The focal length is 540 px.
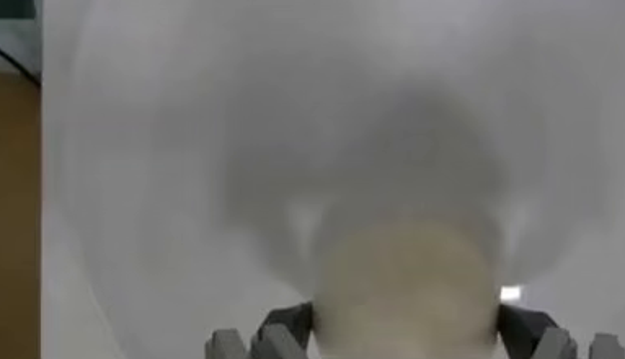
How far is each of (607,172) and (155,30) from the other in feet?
0.690

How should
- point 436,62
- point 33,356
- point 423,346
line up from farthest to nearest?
1. point 33,356
2. point 436,62
3. point 423,346

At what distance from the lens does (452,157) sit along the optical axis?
0.237m

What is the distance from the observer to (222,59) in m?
0.244

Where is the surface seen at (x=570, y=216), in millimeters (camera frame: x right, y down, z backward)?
(118, 17, -231)

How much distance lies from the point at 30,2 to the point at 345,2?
0.728m

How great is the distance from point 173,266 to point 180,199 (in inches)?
1.20

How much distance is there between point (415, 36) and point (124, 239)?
0.158m

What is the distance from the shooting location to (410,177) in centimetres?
23.9

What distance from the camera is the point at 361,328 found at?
0.222 m

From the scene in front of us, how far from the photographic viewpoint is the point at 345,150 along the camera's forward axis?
243mm

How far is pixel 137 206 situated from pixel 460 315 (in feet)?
0.491

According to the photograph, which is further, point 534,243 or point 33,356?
point 33,356

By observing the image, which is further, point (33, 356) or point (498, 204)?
point (33, 356)

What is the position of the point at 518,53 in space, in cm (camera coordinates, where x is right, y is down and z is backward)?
(9.3, -5.7, -23.2)

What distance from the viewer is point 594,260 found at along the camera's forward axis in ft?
0.752

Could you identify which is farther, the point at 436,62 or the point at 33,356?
the point at 33,356

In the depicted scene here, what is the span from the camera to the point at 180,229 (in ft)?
0.816

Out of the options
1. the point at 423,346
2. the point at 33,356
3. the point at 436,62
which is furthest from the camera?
the point at 33,356

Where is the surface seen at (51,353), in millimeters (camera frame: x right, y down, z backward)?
(-121, 81, -264)

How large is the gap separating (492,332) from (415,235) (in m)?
0.052

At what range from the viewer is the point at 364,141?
0.793 ft

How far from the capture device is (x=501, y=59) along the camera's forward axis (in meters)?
0.233
